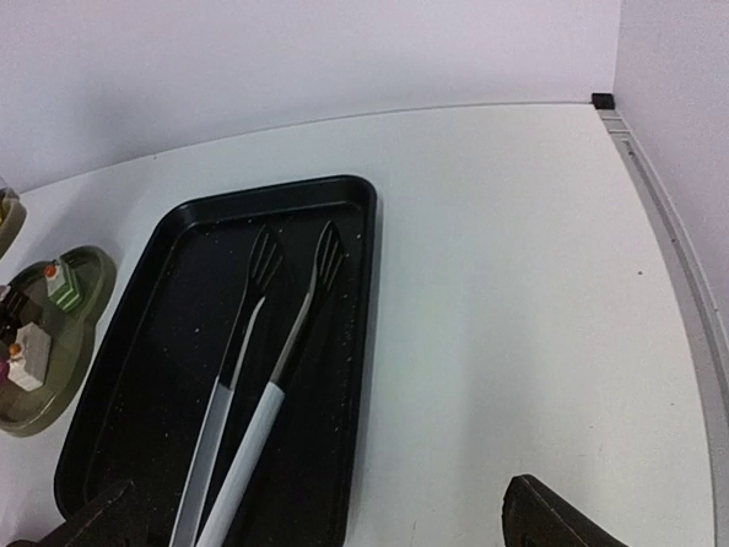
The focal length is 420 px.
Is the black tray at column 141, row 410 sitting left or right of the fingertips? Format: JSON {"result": "left"}
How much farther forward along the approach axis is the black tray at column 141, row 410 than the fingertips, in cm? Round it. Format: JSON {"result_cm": 19}
